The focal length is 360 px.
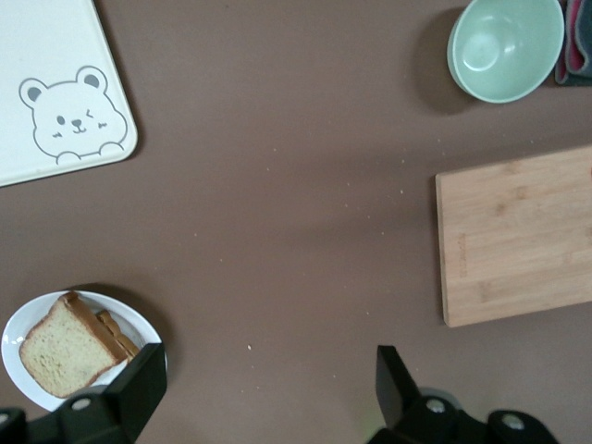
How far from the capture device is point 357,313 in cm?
54.1

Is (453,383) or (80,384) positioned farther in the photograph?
(453,383)

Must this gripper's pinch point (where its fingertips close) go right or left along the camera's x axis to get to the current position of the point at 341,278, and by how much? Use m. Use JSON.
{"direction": "right", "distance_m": 0.074}

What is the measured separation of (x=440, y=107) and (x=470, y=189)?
114mm

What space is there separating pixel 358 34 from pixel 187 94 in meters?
0.217

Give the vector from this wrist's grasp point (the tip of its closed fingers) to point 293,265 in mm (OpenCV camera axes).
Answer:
(4, -1, 348)

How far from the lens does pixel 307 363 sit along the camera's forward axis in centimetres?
56.7

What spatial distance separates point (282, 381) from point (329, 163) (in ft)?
1.171

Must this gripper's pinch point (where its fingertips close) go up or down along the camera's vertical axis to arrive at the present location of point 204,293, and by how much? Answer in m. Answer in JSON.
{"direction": "down", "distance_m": 0.042}

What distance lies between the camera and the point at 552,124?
1.526 feet

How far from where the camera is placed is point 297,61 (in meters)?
0.428

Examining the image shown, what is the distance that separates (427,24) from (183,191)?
364mm

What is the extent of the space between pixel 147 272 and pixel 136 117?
0.212 m

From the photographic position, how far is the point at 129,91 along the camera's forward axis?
430 millimetres

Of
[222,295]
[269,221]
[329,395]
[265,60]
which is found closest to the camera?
[265,60]

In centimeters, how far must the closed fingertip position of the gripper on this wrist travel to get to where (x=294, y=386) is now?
46.3

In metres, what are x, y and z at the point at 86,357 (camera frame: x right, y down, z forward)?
(-0.278, 0.175, 0.464)

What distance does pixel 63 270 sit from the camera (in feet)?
1.640

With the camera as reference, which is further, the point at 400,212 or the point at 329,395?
the point at 329,395

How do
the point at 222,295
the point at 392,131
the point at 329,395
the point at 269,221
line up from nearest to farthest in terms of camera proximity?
the point at 392,131
the point at 269,221
the point at 222,295
the point at 329,395

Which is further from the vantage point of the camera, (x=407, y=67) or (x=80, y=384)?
(x=80, y=384)

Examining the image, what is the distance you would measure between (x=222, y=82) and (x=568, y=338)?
0.653 metres

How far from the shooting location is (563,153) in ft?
1.520

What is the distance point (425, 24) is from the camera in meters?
0.421

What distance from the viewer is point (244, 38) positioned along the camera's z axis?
0.418 metres

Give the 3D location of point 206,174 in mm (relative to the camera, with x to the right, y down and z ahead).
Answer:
(-119, -64, 465)

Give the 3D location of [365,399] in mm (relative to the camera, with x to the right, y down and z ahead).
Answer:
(113, 294, 595)
